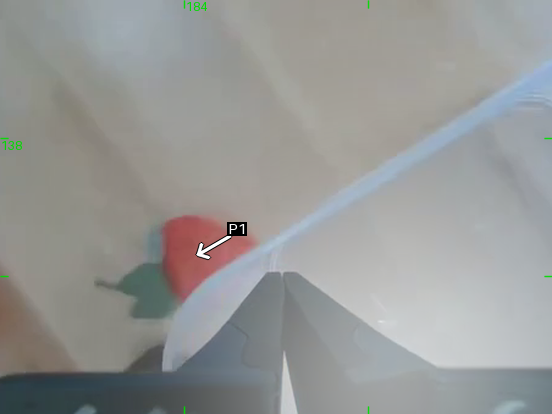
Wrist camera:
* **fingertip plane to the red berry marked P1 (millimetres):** 34
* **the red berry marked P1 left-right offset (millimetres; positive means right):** -28
